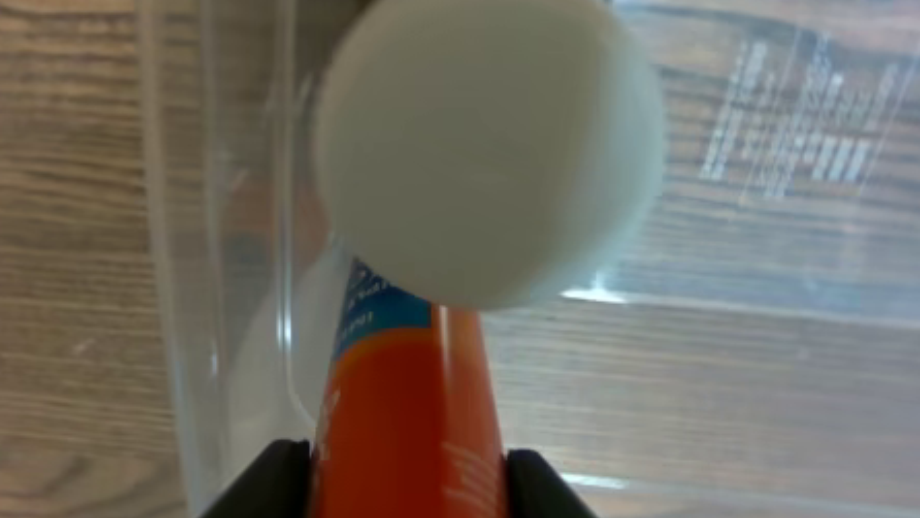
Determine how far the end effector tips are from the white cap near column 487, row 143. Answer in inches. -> ~2.3 in.
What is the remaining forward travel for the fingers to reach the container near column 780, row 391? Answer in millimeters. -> ~90 mm.
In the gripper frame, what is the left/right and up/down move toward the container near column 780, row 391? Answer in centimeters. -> 11.6 cm to the right; 5.8 cm down.
